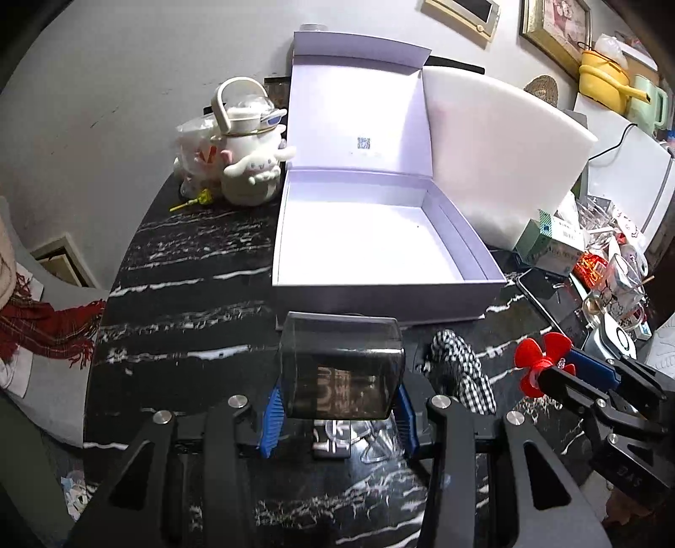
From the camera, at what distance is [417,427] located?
6.8 centimetres

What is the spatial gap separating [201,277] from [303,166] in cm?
20.4

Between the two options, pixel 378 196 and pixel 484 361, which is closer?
pixel 484 361

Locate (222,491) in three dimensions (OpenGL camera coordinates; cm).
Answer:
(-2.7, -4.9, -4.2)

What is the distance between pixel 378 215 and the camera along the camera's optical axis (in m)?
0.369

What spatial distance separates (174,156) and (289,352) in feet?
2.047

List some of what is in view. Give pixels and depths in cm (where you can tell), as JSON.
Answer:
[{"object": "smoky dark translucent box", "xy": [341, 367], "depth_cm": 8.4}, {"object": "open white gift box", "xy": [371, 236], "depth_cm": 33.2}, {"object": "white water bottle", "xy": [249, 156]}, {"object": "black-and-white checkered scrunchie", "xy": [463, 375], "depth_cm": 18.4}, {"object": "white foam board", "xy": [497, 156], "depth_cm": 27.9}]

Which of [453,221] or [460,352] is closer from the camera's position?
[460,352]

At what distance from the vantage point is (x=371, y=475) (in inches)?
5.94

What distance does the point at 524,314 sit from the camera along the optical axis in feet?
0.878

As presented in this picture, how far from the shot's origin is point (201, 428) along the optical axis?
0.215ft

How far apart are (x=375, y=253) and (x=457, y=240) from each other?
111 millimetres

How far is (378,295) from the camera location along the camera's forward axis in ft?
0.689

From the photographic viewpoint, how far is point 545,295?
0.931 ft

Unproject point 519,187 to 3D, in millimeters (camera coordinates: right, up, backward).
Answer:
(265, 141, -285)

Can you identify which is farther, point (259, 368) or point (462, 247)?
point (462, 247)

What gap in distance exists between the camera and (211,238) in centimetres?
31.3

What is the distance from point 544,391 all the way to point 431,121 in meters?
0.401
